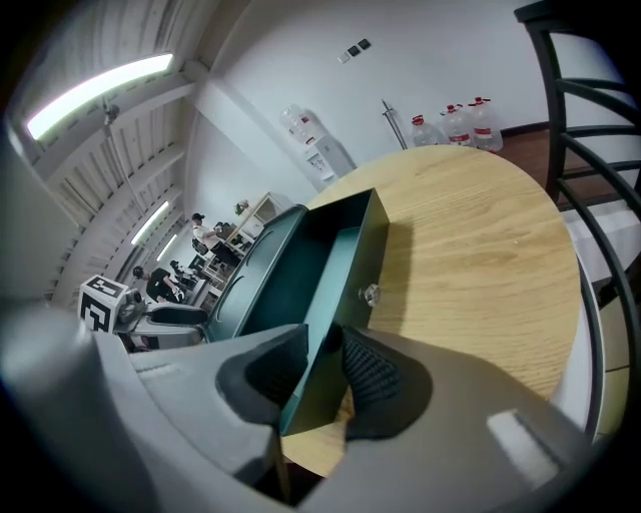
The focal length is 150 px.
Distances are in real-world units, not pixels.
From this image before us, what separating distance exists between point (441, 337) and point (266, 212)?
3226mm

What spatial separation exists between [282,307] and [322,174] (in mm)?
1713

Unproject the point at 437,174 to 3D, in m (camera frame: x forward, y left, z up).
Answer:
(0.192, -0.177, 0.125)

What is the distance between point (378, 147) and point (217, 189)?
3.113 m

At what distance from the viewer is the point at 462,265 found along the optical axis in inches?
4.30

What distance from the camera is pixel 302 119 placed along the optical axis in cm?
118.5

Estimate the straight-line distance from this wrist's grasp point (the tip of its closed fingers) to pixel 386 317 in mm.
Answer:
71

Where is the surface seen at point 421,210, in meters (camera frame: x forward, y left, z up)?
(0.177, -0.126, 0.056)

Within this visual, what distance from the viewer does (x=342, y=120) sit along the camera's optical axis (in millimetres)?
1261

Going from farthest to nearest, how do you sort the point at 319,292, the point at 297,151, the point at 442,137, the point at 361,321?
the point at 297,151
the point at 442,137
the point at 319,292
the point at 361,321

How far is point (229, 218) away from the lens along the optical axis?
3468 mm

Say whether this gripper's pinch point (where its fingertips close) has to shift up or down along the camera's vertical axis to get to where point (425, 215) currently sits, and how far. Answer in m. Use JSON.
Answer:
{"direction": "up", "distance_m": 0.101}

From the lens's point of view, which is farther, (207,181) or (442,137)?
(207,181)

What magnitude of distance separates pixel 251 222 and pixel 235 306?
363.4 centimetres

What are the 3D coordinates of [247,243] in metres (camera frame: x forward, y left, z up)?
(4.037, 2.235, 0.271)

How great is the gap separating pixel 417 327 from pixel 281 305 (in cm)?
15.2

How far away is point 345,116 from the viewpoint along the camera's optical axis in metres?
1.219

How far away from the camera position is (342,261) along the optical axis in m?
0.193

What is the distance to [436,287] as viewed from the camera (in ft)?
0.381

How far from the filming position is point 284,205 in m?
2.574

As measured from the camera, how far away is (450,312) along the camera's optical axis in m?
0.097

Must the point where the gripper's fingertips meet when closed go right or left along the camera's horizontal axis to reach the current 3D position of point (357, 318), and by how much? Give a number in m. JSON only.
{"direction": "right", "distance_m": 0.034}

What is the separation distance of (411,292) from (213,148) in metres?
3.088

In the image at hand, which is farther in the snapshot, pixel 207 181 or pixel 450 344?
pixel 207 181

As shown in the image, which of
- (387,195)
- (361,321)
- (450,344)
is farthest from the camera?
(387,195)

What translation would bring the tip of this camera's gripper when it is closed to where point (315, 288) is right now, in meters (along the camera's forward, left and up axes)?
(0.108, 0.007, 0.003)

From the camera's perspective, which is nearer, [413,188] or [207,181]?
[413,188]
